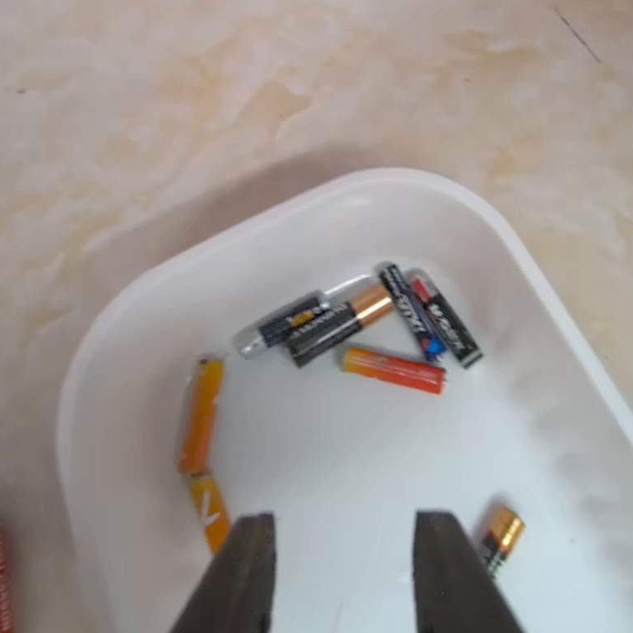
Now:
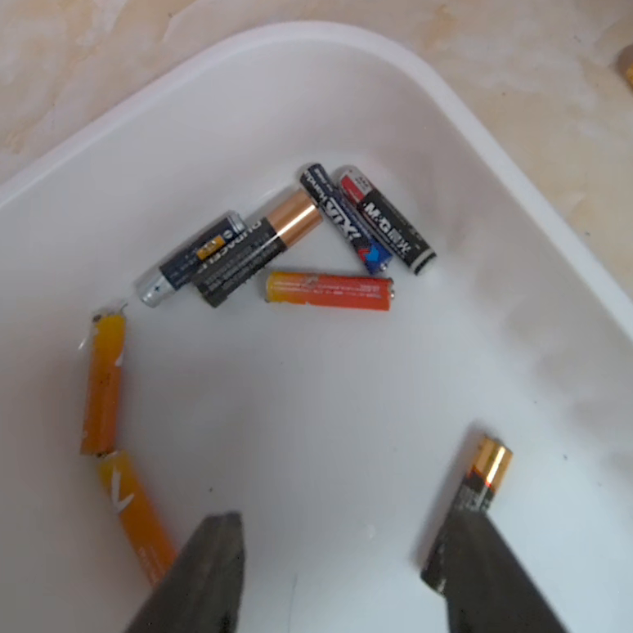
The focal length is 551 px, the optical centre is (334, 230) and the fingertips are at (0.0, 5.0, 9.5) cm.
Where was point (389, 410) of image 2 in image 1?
[431, 476]
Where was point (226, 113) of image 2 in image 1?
[340, 223]
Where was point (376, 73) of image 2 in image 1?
[458, 213]
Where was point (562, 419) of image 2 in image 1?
[572, 508]
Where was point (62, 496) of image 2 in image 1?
[161, 505]
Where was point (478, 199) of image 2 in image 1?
[524, 319]
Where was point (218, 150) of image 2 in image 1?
[321, 249]
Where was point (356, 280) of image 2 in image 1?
[417, 365]
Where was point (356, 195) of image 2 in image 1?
[424, 295]
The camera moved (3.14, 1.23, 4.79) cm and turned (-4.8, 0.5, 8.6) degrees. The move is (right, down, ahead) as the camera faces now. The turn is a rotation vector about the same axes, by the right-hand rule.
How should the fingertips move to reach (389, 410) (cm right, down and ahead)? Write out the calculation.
Same point in image 1: (431, 476)
Lens distortion: small
Corrected for the turn = (431, 476) rotated by (4.8, -0.5, -8.6) degrees = (454, 406)
Parallax in x = 454 - 389 = 65 px
Pixels from centre = 454 - 334 = 120 px
Depth = (focal length * move right - pixels from centre * move ahead) / parallax = (551 * 3.14 - 120 * 4.79) / 65 = (1730.14 - 574.8) / 65 = 1155.34 / 65 = 17.8 cm
Right of the camera ~ 1.8 cm
Down from the camera ~ 5.5 cm
Offset = (right, down, depth) - fingertips = (1.8, 5.5, 17.8) - (0.0, 5.0, 9.5) = (1.8, 0.5, 8.3) cm
Between the fingers? no
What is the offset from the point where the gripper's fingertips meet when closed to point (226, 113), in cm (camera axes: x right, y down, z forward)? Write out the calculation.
Same point in image 1: (340, 223)
Lens distortion: small
Corrected for the turn = (340, 223) rotated by (4.8, -0.5, -8.6) degrees = (331, 176)
Parallax in x = 331 - 226 = 105 px
Pixels from centre = 331 - 334 = -3 px
Depth = (focal length * move right - pixels from centre * move ahead) / parallax = (551 * 3.14 - (-3) * 4.79) / 105 = (1730.14 - (-14.37)) / 105 = 1744.51 / 105 = 16.6 cm
Right of the camera ~ -3.2 cm
Down from the camera ~ -3.3 cm
Offset = (right, down, depth) - fingertips = (-3.2, -3.3, 16.6) - (0.0, 5.0, 9.5) = (-3.2, -8.3, 7.1) cm
Between the fingers? no
